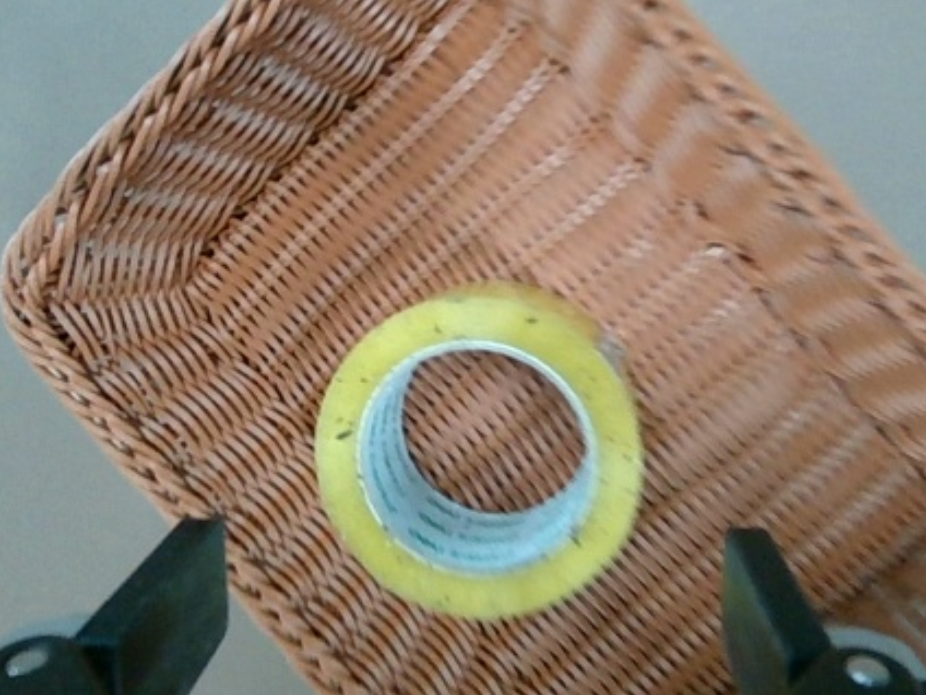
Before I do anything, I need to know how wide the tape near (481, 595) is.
About 11.3 cm

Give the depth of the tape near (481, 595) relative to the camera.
About 29.2 cm

